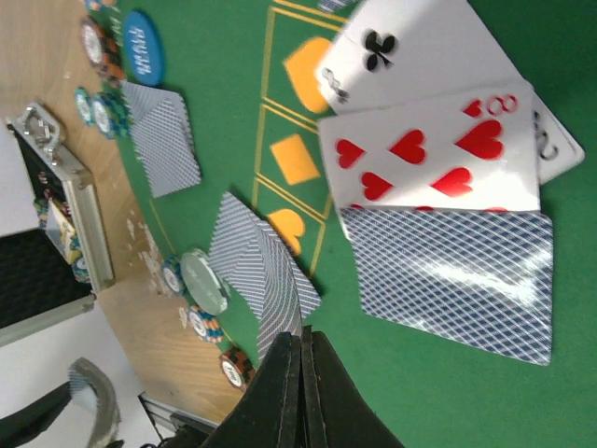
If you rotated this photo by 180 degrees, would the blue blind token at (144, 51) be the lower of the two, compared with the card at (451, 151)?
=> Yes.
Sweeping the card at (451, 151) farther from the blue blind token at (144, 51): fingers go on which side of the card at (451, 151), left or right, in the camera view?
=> Left.
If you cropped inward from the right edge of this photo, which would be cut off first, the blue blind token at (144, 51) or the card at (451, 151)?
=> The card.
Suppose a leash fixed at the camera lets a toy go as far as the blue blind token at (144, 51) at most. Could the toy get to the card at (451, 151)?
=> Yes.
